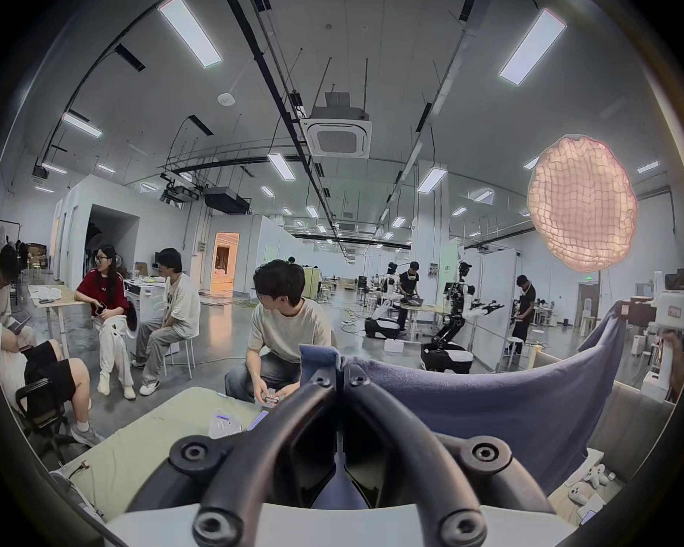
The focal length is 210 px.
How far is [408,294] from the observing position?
13.569 feet

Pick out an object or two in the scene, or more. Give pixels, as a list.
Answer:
- blue shirt (482, 399)

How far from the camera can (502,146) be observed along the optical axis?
3733 mm

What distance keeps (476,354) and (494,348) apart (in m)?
0.561

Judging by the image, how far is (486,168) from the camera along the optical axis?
4.960 m

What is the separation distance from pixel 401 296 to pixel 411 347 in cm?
105.1

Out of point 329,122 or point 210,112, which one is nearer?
point 329,122

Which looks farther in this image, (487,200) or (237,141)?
(487,200)

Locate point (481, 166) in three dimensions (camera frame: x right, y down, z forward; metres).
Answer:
(4.328, -3.331, 4.990)

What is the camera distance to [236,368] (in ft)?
3.302

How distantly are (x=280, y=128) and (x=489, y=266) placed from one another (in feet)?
18.548

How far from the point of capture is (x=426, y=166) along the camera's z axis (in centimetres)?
548.8

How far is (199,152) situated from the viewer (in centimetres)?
519.3

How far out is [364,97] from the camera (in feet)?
11.088

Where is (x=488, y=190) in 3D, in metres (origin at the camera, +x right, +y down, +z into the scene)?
(5.285, -3.018, 5.931)

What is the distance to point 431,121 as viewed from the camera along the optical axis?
3.007m

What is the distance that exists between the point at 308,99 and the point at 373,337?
5562mm

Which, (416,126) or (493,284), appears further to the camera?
(416,126)
